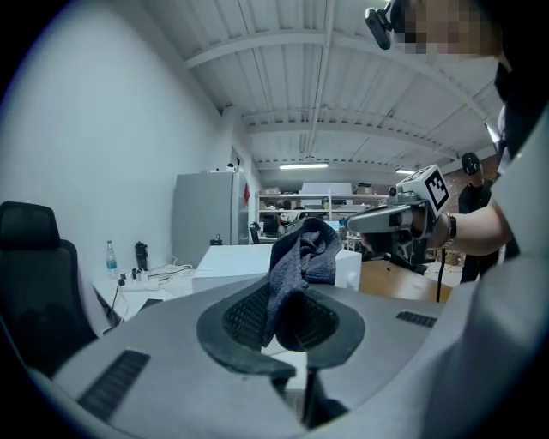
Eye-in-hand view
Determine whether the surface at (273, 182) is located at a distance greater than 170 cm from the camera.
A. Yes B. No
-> A. Yes
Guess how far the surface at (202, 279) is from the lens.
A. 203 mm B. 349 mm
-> A. 203 mm
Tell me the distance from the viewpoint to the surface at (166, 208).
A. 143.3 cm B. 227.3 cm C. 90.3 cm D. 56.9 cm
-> C. 90.3 cm
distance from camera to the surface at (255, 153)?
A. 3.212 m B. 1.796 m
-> A. 3.212 m
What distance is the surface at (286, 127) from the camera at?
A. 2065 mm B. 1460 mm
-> A. 2065 mm
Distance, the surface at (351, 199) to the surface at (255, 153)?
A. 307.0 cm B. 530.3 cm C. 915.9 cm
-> A. 307.0 cm
